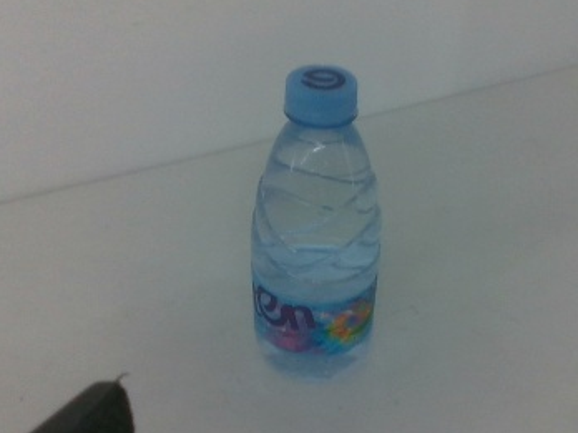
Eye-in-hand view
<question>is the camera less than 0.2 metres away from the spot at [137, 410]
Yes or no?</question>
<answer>no</answer>
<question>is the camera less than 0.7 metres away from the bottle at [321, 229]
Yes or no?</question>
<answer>yes</answer>
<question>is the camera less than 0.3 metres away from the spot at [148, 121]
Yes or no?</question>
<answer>no</answer>
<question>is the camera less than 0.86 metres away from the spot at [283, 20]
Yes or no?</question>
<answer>yes</answer>
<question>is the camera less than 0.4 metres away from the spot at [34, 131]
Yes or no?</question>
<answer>no</answer>
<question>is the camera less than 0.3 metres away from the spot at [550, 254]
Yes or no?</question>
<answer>no</answer>
